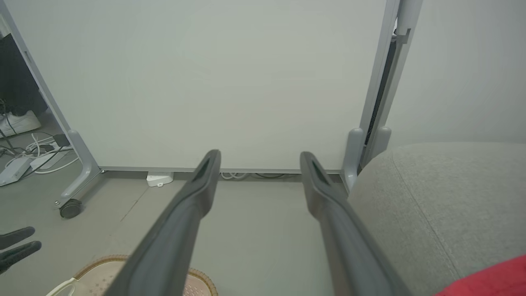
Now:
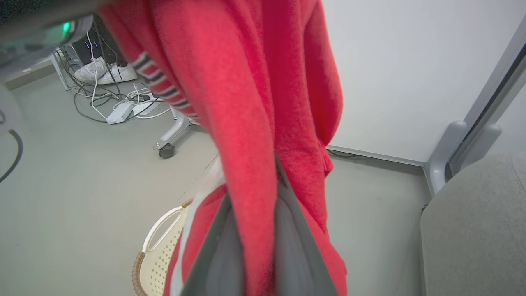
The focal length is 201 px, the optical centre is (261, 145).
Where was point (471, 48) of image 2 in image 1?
[347, 65]
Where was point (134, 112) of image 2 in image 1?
[33, 168]
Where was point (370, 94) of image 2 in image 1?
[277, 115]
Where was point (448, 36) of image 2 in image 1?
[326, 57]
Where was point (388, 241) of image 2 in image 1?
[322, 255]
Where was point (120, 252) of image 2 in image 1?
out of view
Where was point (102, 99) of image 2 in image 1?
out of view
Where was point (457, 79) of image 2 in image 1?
[343, 93]
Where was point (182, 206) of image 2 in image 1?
[75, 277]
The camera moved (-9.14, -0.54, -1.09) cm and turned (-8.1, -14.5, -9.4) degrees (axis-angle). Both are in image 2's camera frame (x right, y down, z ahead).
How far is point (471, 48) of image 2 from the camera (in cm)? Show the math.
Match in image 1: (347, 65)
Lens distortion: too large to triangulate
Depth ~ 40.5 cm
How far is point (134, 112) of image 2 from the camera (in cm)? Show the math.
Match in image 1: (33, 168)
Lens distortion: too large to triangulate
Depth ~ 112.8 cm
